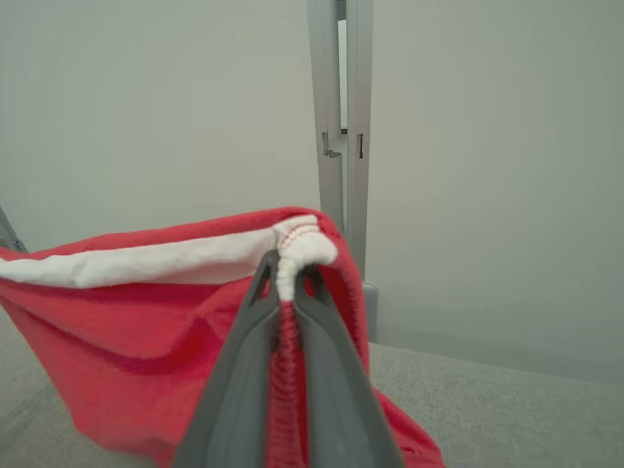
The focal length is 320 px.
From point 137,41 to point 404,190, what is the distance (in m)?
0.475

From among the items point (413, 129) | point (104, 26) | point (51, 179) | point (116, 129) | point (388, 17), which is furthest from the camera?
point (51, 179)

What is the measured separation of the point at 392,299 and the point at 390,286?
0.027 meters

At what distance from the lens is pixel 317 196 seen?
525 millimetres

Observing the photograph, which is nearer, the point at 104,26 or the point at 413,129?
the point at 413,129

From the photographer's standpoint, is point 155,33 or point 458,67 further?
point 155,33

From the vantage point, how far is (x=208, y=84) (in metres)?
0.482

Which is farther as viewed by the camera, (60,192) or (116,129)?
(60,192)

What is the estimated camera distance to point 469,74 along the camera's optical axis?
0.390 meters

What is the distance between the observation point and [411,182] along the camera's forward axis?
0.466 meters

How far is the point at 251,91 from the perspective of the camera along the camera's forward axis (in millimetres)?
471

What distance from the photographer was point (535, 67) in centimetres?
37.1

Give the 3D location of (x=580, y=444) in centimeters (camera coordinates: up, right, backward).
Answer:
(-14.5, 18.5, -23.2)

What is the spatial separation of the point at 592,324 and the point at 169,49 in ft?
2.451

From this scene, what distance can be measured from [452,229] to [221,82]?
0.405 m

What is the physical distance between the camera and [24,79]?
56.1cm

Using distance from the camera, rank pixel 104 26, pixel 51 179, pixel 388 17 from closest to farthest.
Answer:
pixel 388 17 → pixel 104 26 → pixel 51 179

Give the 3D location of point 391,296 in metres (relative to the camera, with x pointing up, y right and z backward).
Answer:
(-0.106, 0.134, -0.565)

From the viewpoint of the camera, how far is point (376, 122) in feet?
1.448

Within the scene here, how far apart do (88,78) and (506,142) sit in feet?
2.192

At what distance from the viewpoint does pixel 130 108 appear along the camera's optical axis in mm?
535

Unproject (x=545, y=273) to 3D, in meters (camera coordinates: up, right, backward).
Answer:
(-0.055, 0.323, -0.476)

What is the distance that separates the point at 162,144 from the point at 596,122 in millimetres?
610
